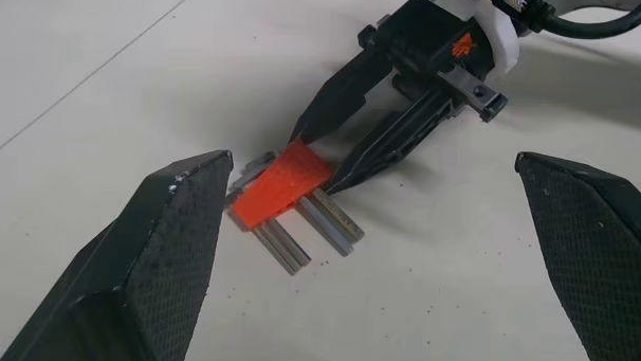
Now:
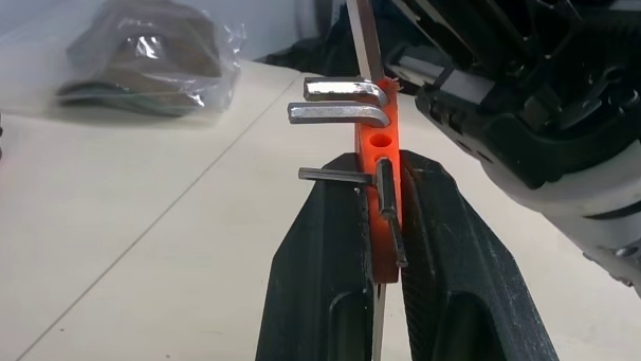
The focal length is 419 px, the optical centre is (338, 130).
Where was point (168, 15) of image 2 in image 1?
out of view
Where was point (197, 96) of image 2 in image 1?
out of view
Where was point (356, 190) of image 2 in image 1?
on the gripper
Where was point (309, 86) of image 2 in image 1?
moved
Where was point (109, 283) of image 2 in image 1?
out of view
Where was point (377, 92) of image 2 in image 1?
moved
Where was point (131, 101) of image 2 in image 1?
out of view
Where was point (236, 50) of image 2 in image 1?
out of view
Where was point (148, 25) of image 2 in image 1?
out of view
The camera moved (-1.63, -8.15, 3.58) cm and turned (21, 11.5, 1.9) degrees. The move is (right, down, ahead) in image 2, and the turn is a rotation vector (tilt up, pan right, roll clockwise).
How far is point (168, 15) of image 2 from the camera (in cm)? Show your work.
Match in image 1: out of view, so can't triangulate
Estimated depth ≈ 54.9 cm
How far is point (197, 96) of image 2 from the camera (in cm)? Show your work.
Match in image 1: out of view, so can't triangulate
Estimated depth ≈ 47.7 cm
